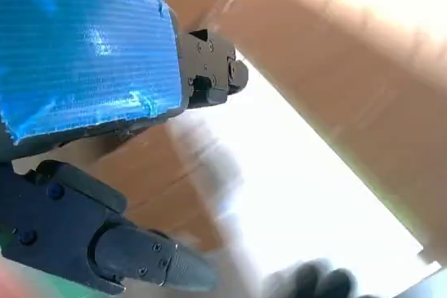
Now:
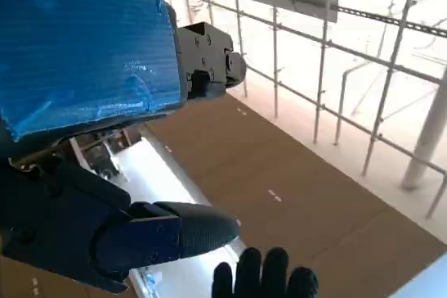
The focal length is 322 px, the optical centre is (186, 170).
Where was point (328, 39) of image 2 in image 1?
out of view
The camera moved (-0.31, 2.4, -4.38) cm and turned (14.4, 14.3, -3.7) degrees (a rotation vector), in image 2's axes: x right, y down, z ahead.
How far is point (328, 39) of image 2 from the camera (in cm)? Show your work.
Same point in image 1: out of view, so can't triangulate
Estimated depth ≈ 273.6 cm
